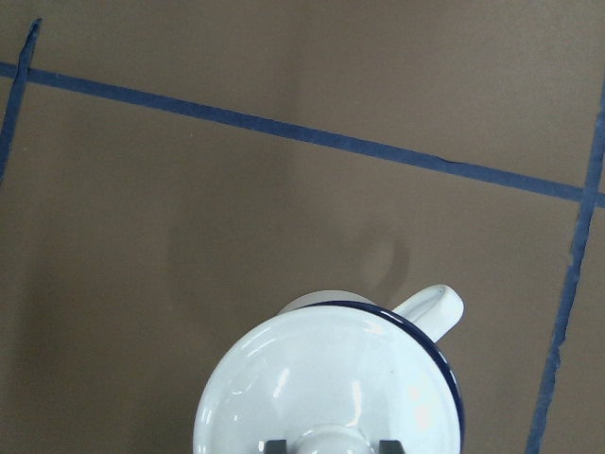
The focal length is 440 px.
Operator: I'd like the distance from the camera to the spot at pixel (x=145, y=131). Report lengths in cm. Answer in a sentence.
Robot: It's about 29.9 cm away.
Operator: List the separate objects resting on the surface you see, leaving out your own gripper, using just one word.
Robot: Cookware
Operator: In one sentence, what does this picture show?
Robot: It shows a shiny white round lid-like object with a dark blue rim and a white handle beside it, seen from above on a brownish surface marked with dark blue lines.
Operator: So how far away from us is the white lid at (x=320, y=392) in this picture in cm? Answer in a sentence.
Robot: I'd estimate 16.7 cm.
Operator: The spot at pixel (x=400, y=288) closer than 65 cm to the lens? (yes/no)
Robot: yes
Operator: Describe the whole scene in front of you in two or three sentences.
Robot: A round, shiny white object like a lid, with a dark blue rim showing beneath it and a white handle sticking out to the side, sits near the bottom of the view. It rests on a brownish surface crossed by dark blue lines that look like tape or tile joints. Small dark parts, probably the tips of your gripper, show at the bottom edge.
